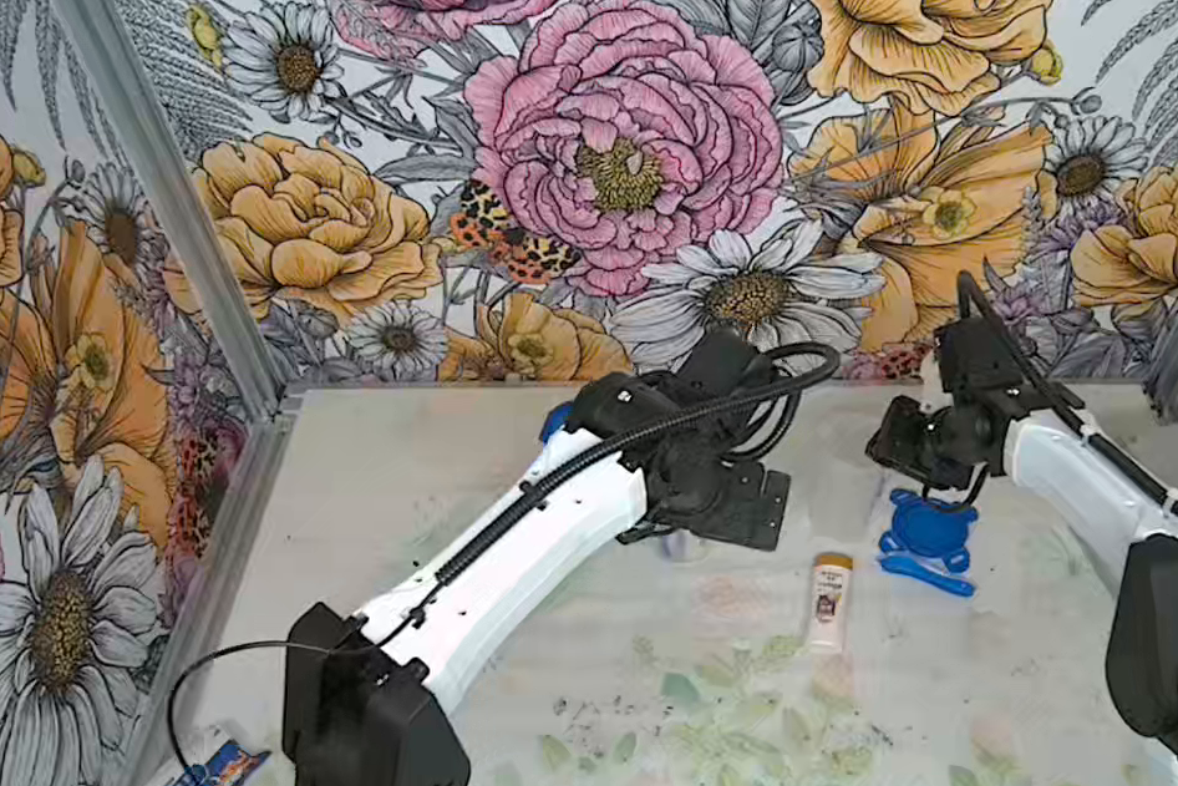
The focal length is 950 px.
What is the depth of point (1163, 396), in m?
1.271
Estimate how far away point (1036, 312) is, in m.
1.194
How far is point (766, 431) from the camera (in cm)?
70.7
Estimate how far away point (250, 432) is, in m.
1.248
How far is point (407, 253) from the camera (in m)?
1.116
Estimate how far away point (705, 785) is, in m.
0.899
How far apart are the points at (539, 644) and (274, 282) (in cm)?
56.0
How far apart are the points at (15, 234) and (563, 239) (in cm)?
52.7
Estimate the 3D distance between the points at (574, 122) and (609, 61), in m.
0.076
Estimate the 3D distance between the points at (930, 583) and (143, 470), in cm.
85.5
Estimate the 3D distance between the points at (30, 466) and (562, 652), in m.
0.511
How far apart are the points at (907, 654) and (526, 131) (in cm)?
68.1
